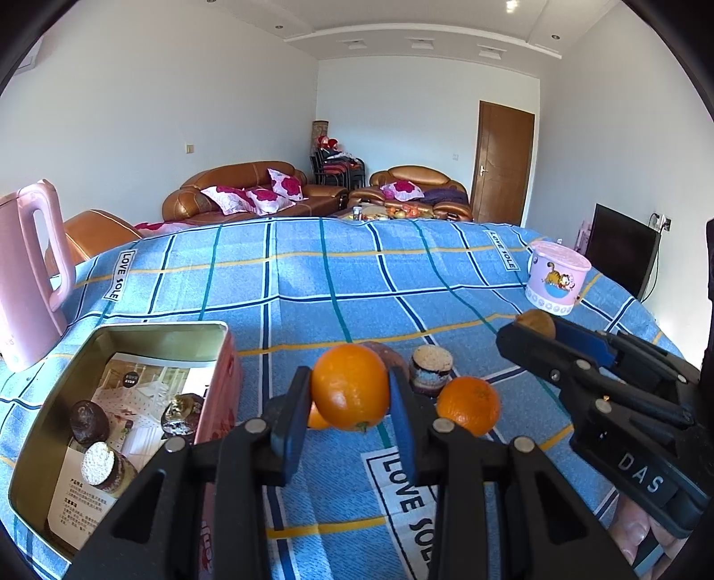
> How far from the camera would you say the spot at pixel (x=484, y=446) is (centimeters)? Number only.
6.9
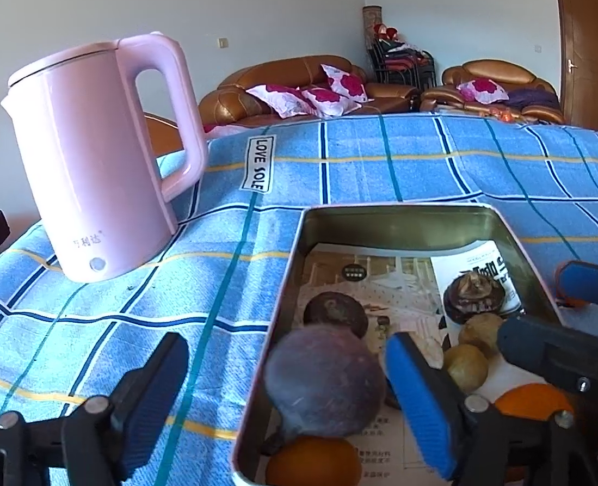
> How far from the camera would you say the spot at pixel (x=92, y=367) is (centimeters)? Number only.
17.5
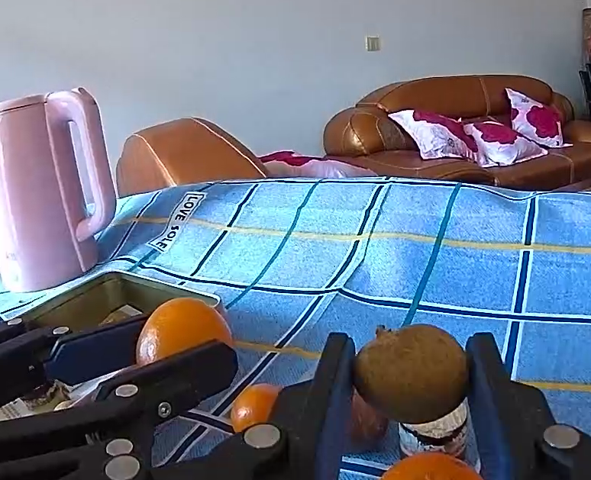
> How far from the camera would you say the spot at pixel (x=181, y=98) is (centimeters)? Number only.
235.3
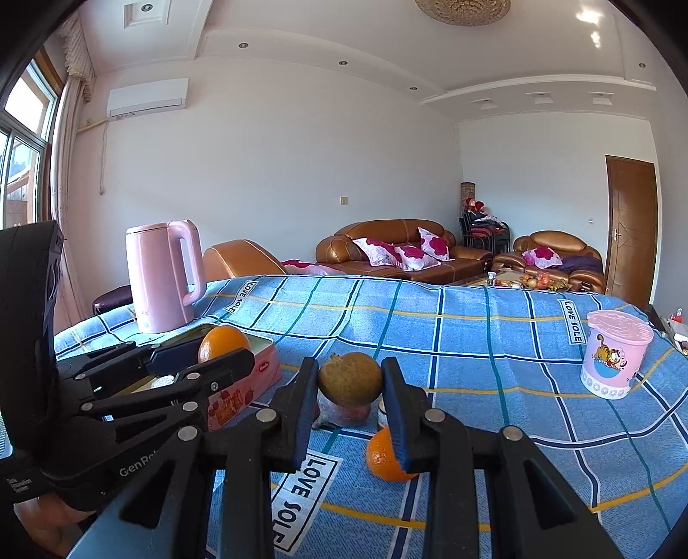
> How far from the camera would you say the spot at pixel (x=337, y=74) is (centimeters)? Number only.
237.1
